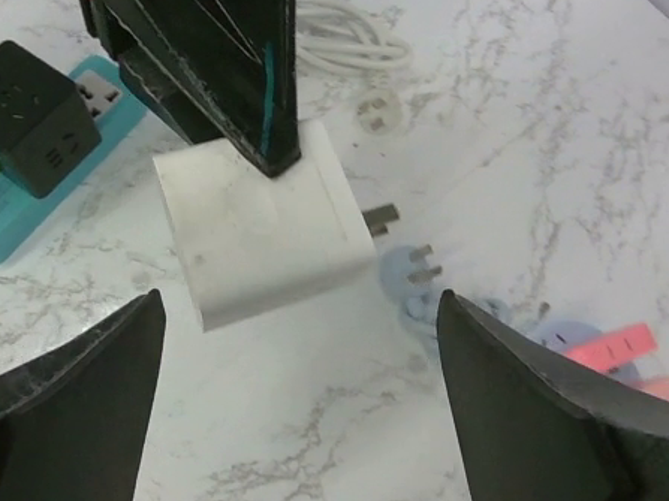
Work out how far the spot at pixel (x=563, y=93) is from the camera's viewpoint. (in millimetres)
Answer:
508
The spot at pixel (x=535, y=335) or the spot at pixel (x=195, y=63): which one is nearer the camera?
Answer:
spot at pixel (x=195, y=63)
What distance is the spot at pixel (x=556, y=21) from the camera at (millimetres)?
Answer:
536
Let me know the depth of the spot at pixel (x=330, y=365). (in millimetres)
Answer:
394
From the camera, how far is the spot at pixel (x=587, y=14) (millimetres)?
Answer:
545
